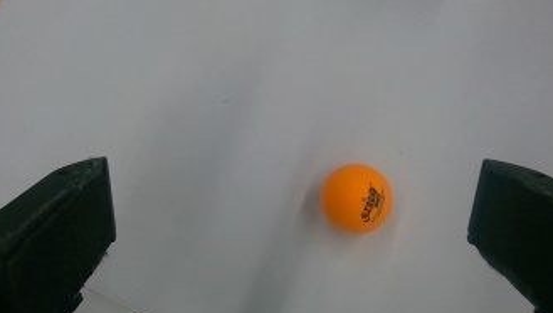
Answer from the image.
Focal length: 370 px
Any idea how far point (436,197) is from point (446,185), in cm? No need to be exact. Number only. 1
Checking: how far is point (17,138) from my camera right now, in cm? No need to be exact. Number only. 27
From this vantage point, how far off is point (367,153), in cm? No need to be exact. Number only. 25
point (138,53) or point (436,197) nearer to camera point (436,197)
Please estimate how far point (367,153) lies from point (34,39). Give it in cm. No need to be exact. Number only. 30
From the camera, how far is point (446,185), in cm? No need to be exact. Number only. 24
